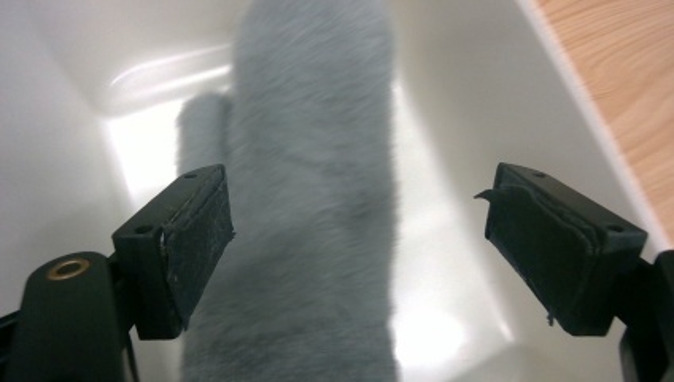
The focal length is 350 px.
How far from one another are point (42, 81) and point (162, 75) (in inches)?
2.36

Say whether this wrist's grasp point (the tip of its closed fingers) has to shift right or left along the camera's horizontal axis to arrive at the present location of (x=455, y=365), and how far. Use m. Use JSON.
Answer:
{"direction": "right", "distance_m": 0.057}

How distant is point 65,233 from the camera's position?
0.159 meters

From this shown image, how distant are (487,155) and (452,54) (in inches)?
2.98

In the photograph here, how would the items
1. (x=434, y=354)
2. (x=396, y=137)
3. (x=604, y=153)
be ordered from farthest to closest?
(x=604, y=153) → (x=396, y=137) → (x=434, y=354)

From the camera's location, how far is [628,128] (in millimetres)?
260

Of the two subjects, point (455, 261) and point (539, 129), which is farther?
point (539, 129)

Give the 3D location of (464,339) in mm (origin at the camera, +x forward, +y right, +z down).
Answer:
(199, 74, 86)

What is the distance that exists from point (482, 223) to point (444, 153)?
0.051 m

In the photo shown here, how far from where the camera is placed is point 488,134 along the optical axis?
23.7 cm

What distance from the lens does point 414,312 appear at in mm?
198

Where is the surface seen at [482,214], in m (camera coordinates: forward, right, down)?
(0.222, 0.094, 0.015)

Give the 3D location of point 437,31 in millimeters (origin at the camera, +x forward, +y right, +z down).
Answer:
(240, 70, -112)

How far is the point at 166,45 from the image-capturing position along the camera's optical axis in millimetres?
202

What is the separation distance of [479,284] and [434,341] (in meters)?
0.044

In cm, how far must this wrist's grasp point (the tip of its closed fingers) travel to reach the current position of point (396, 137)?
12.5

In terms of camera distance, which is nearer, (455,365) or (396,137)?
(455,365)

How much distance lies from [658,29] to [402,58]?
0.237m

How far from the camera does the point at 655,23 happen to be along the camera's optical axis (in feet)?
0.964

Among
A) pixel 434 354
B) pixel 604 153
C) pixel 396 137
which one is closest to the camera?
pixel 434 354

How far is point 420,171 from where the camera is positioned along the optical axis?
223 mm

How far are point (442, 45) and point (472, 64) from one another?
2.6 cm

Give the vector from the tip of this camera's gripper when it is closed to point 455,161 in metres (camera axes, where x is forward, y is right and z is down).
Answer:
(0.117, 0.068, -0.022)

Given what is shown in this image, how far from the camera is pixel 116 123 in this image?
19.6cm

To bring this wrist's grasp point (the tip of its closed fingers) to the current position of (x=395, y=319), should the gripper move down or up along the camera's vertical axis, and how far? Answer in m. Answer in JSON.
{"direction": "down", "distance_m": 0.071}

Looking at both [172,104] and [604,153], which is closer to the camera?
[172,104]

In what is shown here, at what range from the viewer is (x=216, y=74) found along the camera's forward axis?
0.695 feet
